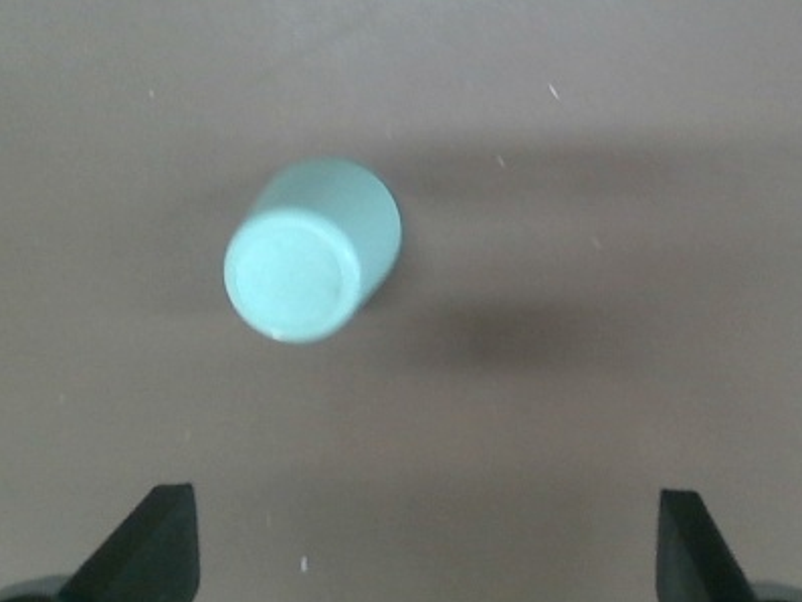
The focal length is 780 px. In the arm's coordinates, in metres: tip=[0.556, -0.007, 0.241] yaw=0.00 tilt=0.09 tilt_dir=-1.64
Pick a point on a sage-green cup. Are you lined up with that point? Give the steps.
Sage-green cup: pixel (310, 255)
Going straight down, the gripper lands at: (464, 245)
Error right in the image ≈ -0.059 m
Error up in the image ≈ 0.017 m
Image right, in the arm's axes = (cos(yaw), sin(yaw)) = (cos(0.00), sin(0.00)) = (1.000, 0.000)
Image up, in the arm's axes = (-sin(yaw), cos(yaw)) = (0.000, 1.000)
Move = error right * image right + error up * image up = -0.059 * (1.000, 0.000) + 0.017 * (0.000, 1.000) = (-0.059, 0.017) m
Goal = tip + move = (0.556, -0.007) + (-0.059, 0.017) = (0.497, 0.010) m
Distance to move = sqrt((-0.059)^2 + 0.017^2) = 0.061 m
Lined up (within 0.02 m)? 0.061 >= 0.02, so no
